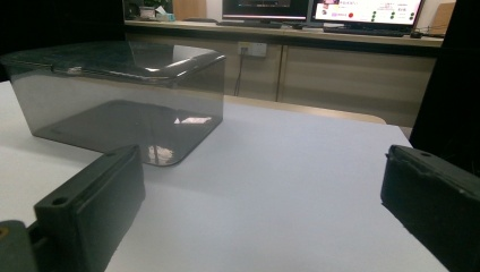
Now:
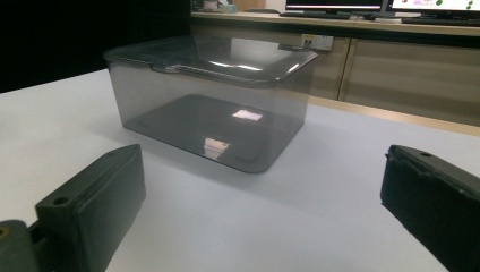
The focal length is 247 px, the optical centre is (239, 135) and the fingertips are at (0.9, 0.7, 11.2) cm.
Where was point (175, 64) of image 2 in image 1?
[76, 66]
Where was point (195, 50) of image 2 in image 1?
[104, 53]
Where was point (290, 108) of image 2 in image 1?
[200, 105]
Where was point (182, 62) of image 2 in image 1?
[85, 64]
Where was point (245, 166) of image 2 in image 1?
[156, 160]
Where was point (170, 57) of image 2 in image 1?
[73, 59]
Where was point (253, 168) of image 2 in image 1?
[164, 161]
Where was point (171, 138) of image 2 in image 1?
[86, 142]
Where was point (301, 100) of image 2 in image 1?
[215, 98]
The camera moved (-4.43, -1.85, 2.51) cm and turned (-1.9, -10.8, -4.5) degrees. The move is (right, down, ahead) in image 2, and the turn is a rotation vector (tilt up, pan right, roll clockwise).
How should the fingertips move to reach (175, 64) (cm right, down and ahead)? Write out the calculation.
Match in image 1: (76, 66)
Lens distortion: small
With the camera's turn undone = (76, 66) rotated by (1.9, 10.8, 4.5) degrees = (140, 54)
Shift in x = 140 - 175 = -35 px
Pixels from centre = 140 - 239 = -99 px
Depth = (focal length * move right - pixels from centre * move ahead) / shift = (247 * (-4.43) - (-99) * 2.51) / (-35) = (-1094.21 - (-248.49)) / (-35) = -845.72 / (-35) = 24.2 cm
Right of the camera = (x - centre x) * depth / focal length = (175 - 239) * 24.2 / 247 = -6.3 cm
Down from the camera = (y - centre y) * depth / focal length = (64 - 135) * 24.2 / 247 = -7.0 cm
From the fingertips = (right, down, depth) - fingertips = (-6.3, -7.0, 24.2) - (0.9, 0.7, 11.2) = (-7.2, -7.7, 13.0) cm
Would the fingertips close on that exact spot? no
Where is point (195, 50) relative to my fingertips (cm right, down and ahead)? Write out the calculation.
Match in image 1: (104, 53)
Lens distortion: small
With the camera's turn undone = (104, 53) rotated by (1.9, 10.8, 4.5) degrees = (165, 43)
Shift in x = 165 - 195 = -30 px
Pixels from centre = 165 - 239 = -74 px
Depth = (focal length * move right - pixels from centre * move ahead) / shift = (247 * (-4.43) - (-74) * 2.51) / (-30) = (-1094.21 - (-185.74)) / (-30) = -908.47 / (-30) = 30.3 cm
Right of the camera = (x - centre x) * depth / focal length = (195 - 239) * 30.3 / 247 = -5.4 cm
Down from the camera = (y - centre y) * depth / focal length = (50 - 135) * 30.3 / 247 = -10.4 cm
From the fingertips = (right, down, depth) - fingertips = (-5.4, -10.4, 30.3) - (0.9, 0.7, 11.2) = (-6.3, -11.1, 19.1) cm
Would the fingertips close on that exact spot? no
